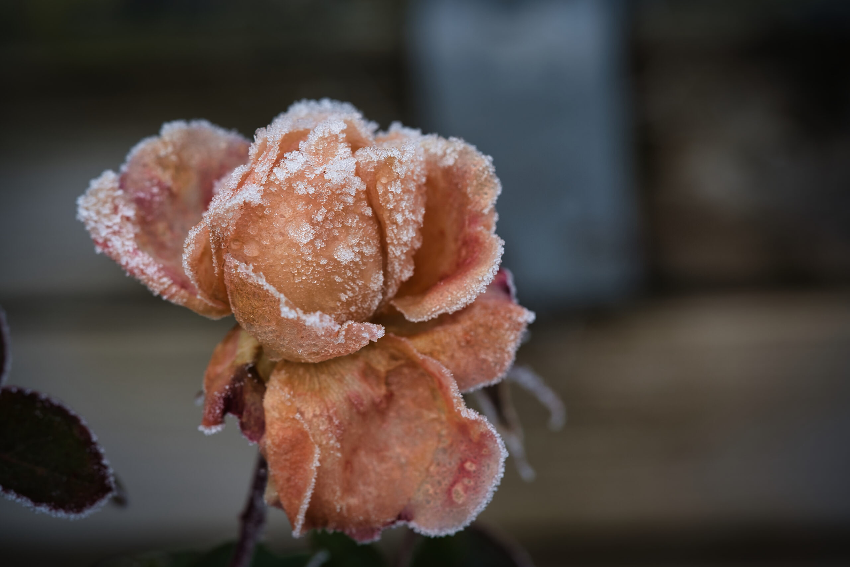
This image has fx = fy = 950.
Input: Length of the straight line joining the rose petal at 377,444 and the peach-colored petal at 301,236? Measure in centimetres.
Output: 3.3 centimetres.
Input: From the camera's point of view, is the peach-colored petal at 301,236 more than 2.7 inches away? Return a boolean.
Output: True
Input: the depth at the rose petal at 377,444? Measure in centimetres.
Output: 13.6 centimetres.
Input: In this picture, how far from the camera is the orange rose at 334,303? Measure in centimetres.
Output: 13.2 centimetres.
